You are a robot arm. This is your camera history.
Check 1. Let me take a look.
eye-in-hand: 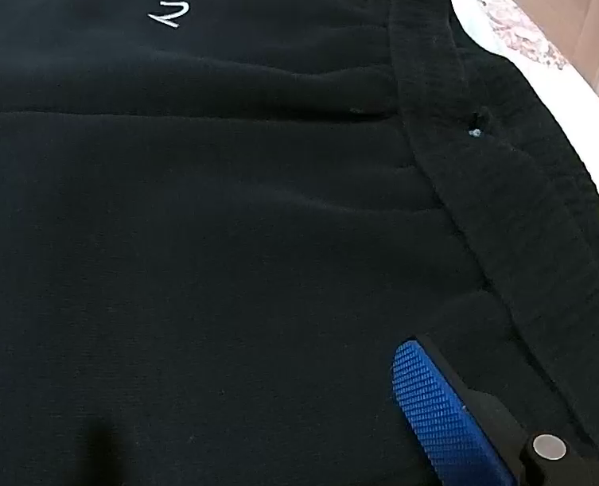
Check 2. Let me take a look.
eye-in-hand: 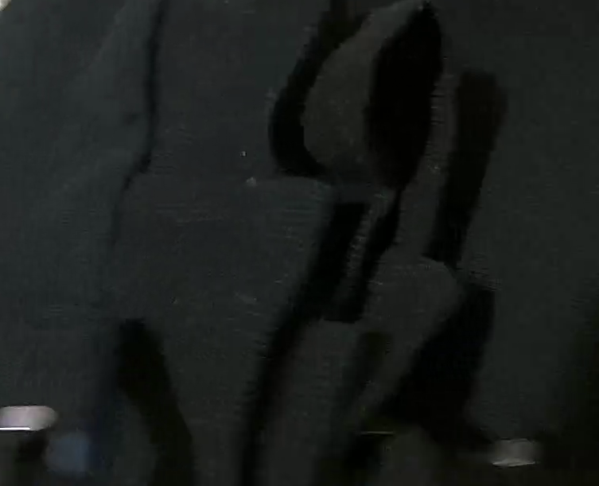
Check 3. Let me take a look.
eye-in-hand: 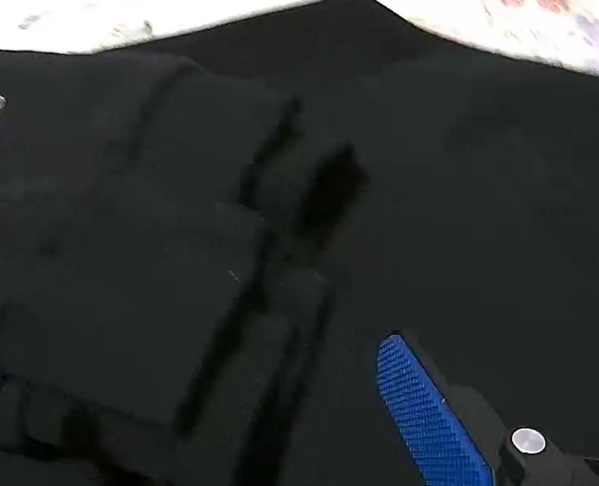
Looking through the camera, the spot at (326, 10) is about 25 centimeters away.
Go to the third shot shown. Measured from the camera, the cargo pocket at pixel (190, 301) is 14 centimeters away.
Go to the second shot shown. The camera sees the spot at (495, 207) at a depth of 12 centimeters.
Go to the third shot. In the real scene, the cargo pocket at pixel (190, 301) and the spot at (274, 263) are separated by 3 centimeters, point to point.
